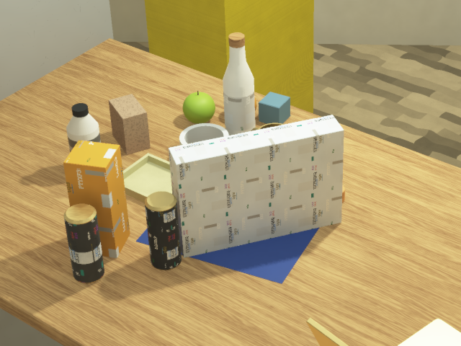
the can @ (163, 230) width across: 0.05 meters
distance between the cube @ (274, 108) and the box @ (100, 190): 0.51 meters
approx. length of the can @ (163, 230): 0.14 meters
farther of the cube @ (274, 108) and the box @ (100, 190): the cube
